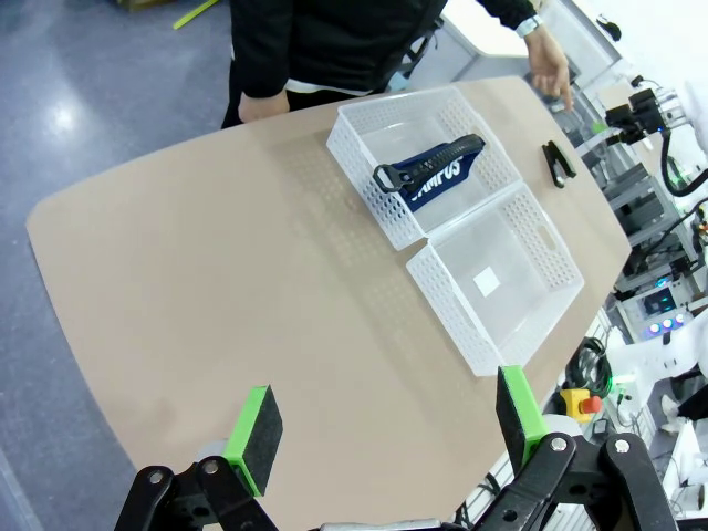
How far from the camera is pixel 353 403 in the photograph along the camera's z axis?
0.46 m

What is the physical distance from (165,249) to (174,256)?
13 mm

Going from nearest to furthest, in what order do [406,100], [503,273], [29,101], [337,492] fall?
[337,492], [406,100], [503,273], [29,101]

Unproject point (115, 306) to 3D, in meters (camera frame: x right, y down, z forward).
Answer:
(-0.254, 0.037, 0.370)

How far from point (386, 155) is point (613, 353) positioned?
806 mm

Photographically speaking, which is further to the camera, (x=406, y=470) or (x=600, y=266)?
(x=600, y=266)

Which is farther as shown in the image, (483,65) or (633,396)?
(483,65)

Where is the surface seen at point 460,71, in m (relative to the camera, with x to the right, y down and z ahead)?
(0.389, -0.747, 1.333)

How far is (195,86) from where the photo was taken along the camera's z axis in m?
1.59

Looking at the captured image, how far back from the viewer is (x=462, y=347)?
0.54 m

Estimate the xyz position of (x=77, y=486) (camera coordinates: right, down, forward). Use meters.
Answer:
(-0.865, 0.666, 0.902)

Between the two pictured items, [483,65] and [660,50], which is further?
[660,50]

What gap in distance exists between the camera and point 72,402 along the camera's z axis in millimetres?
1001

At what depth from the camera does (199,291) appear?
420 millimetres

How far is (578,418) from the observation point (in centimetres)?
73.4

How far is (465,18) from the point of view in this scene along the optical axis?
1044 mm

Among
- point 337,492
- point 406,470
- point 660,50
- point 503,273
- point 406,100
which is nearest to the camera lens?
point 337,492

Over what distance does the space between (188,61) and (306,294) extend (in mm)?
1713

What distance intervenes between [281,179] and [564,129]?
343.0 centimetres

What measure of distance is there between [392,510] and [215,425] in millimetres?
233

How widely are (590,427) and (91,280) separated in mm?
1042

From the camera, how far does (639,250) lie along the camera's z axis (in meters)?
2.28

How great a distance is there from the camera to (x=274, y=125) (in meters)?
0.55
